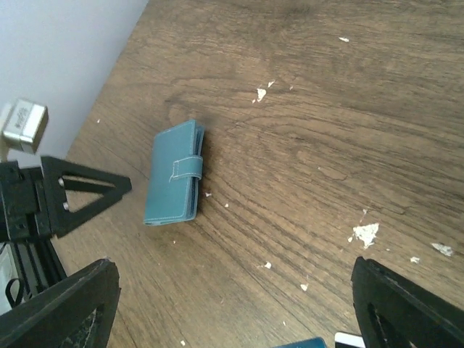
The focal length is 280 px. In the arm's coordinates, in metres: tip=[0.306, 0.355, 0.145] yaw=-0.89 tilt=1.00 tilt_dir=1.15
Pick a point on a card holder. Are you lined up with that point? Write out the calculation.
Card holder: at (176, 172)
Spot straight below the gripper: (342, 287)
Gap right in the image ≈ -0.139 m
Gap up in the image ≈ 0.110 m
Image right, in the arm's axes = (cos(yaw), sin(yaw)) = (cos(-0.89), sin(-0.89)) = (0.629, -0.777)
Image up, in the arm's axes = (-sin(yaw), cos(yaw)) = (0.777, 0.629)
Move = gap right * image right + gap up * image up = -0.139 * (0.629, -0.777) + 0.110 * (0.777, 0.629) = (-0.002, 0.177) m
Target = tip + move = (0.306, 0.355) + (-0.002, 0.177) = (0.304, 0.532) m
Length of the move = sqrt((-0.002)^2 + 0.177^2) = 0.177 m
Lined up (within 0.02 m)? 0.177 >= 0.02, so no
